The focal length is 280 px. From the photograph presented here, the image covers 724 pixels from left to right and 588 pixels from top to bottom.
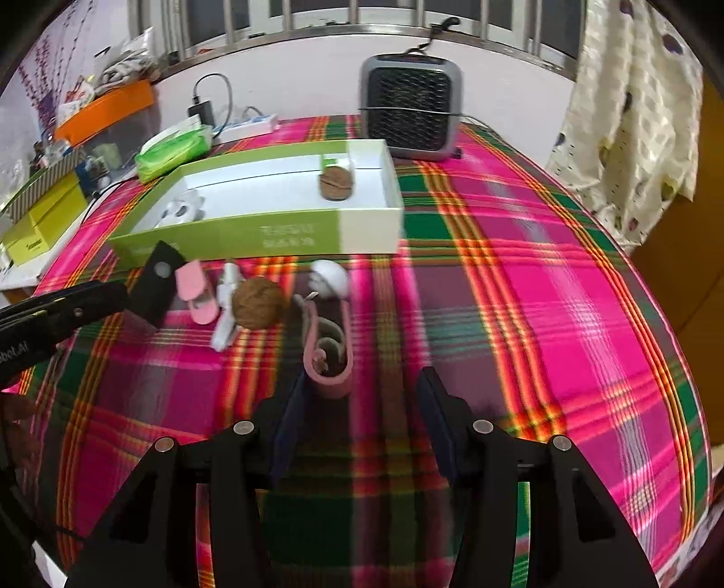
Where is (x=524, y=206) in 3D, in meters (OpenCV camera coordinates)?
(0.169, -0.101, 0.238)

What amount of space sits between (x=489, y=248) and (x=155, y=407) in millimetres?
242

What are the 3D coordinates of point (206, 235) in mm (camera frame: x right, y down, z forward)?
(-104, -46, 164)

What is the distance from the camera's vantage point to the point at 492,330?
14.4cm

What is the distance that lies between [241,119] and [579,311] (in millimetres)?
589

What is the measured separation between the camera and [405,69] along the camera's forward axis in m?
0.214

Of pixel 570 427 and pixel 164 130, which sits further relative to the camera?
pixel 164 130

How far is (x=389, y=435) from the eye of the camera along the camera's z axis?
0.110 meters

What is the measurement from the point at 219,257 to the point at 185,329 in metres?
0.061

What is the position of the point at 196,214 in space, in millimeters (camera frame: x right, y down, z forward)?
(-148, -81, 211)

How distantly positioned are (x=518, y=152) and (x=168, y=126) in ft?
2.652

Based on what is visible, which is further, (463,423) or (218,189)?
(218,189)

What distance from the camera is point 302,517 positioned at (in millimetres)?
86

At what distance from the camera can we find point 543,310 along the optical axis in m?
0.152

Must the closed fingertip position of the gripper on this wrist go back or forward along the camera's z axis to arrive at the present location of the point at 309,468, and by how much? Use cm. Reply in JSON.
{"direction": "back", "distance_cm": 2.9}

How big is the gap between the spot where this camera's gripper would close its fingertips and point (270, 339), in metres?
0.054

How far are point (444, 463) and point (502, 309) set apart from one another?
0.364 feet

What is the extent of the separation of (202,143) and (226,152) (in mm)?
46

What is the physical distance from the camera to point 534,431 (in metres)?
0.104

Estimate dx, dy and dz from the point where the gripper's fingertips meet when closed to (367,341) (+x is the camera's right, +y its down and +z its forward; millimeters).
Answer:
(3, -17, 12)

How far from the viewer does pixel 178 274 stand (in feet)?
0.484

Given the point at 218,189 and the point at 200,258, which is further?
the point at 218,189

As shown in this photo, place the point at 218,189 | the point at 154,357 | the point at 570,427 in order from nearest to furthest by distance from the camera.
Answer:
the point at 570,427
the point at 154,357
the point at 218,189

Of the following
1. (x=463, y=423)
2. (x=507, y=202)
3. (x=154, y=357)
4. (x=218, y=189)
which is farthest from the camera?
(x=218, y=189)

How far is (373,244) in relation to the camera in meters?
0.177

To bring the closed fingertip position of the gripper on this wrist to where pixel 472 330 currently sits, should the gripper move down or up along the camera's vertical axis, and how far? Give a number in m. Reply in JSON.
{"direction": "up", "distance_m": 0.022}

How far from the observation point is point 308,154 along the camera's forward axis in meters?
0.258
